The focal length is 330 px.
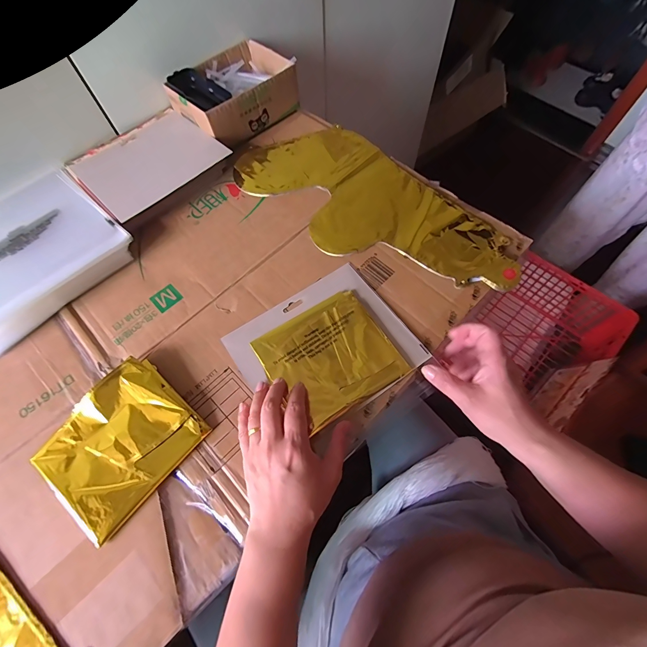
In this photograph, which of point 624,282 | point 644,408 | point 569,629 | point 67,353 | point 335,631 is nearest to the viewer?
point 569,629

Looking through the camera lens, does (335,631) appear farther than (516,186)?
No

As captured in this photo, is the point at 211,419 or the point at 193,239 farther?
the point at 193,239

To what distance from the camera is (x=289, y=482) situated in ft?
0.94

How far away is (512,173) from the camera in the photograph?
5.231 ft

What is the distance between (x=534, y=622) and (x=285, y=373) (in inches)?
10.96

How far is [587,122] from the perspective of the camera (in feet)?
6.73

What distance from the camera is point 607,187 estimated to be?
80.5cm

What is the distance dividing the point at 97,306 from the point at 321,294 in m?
0.30

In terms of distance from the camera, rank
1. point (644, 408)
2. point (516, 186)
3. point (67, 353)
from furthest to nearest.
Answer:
point (516, 186)
point (644, 408)
point (67, 353)

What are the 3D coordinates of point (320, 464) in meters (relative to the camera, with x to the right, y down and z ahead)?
(-0.003, 0.135, 0.313)

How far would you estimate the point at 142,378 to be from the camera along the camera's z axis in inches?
14.36

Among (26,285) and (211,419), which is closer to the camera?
(211,419)

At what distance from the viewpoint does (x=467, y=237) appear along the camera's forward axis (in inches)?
18.03

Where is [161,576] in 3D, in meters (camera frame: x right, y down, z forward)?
(-0.151, 0.235, 0.304)

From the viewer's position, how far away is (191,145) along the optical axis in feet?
1.72

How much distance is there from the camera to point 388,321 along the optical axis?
0.41 m

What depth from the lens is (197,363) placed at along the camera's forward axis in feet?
1.29

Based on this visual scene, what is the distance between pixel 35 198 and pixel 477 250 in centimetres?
66.4

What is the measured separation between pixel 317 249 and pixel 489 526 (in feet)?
1.37

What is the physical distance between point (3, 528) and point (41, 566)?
0.203 feet

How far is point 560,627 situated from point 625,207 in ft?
3.11

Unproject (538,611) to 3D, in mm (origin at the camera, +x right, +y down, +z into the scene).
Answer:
(137, 183, 207)
